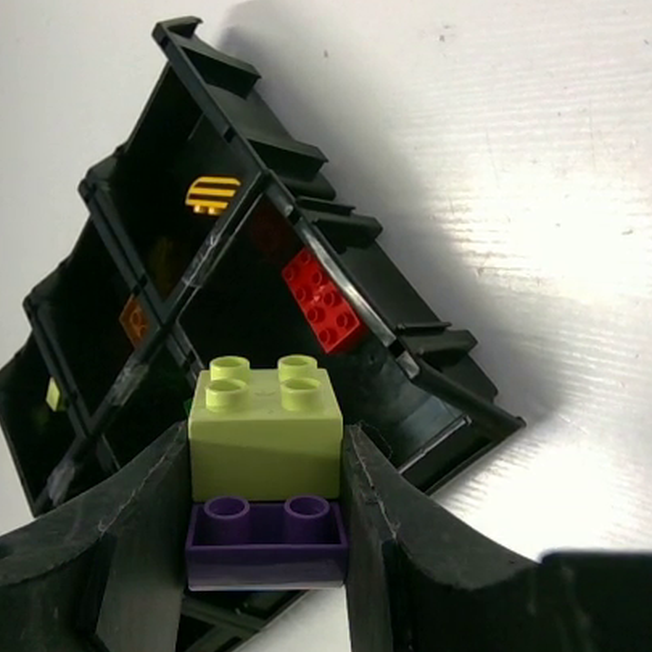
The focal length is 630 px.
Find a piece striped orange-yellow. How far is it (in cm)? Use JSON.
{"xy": [211, 192], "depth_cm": 41.8}
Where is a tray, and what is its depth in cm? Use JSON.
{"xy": [248, 156], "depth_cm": 33.3}
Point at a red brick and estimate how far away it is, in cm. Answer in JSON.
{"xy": [322, 300], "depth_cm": 38.1}
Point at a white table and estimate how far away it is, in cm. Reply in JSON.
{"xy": [569, 219], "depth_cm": 30.7}
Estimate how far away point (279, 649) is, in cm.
46.0
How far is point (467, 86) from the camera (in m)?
0.336
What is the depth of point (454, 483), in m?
0.358
